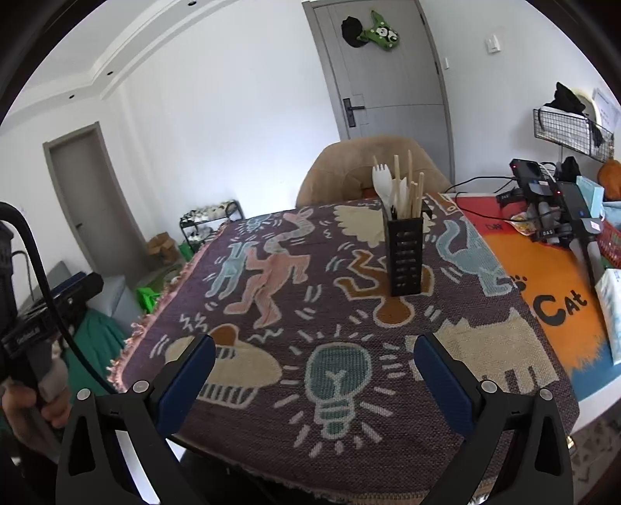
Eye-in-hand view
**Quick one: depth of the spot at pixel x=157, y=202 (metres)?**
2.20 m

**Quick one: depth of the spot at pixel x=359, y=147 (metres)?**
0.79 m

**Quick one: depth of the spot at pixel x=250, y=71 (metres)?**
1.34 m

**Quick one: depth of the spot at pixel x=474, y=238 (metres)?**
0.39 m

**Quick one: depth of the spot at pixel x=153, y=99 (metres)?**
1.48 m

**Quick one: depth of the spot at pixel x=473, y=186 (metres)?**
1.27 m

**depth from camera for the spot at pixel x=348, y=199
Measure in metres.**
0.84 m

